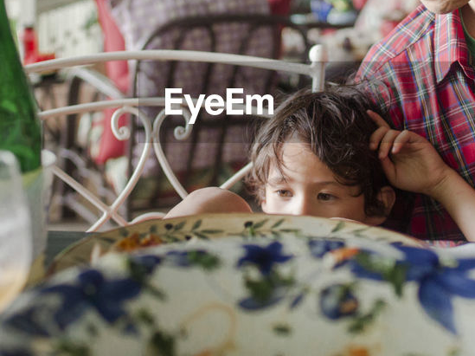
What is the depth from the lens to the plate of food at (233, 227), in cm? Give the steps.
Edge pixels: (47, 272), (417, 241)
Physical size across the view ≈ 32.0 cm
Apparent size = √((417 - 47)² + (272 - 241)²) = 371 px
Focal length ≈ 880 px
Depth = focal length · physical size / apparent size = 880 · 32.0 / 371 = 75.9 cm
